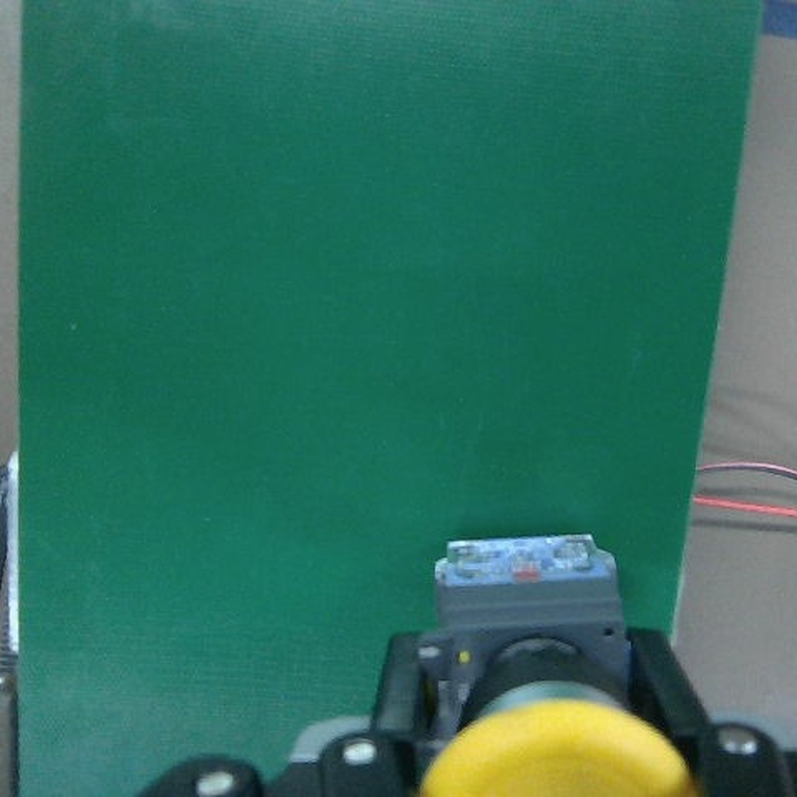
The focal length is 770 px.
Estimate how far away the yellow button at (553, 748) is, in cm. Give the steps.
Actual size ~ 3.4 cm
Edges: (447, 748), (673, 748)
Apparent size = 673 - 447 = 226 px
Depth = focal length * actual size / apparent size = 770 * 3.4 / 226 = 11.6 cm
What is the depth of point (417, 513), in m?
0.17
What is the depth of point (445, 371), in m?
0.17
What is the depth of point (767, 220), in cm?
23.8
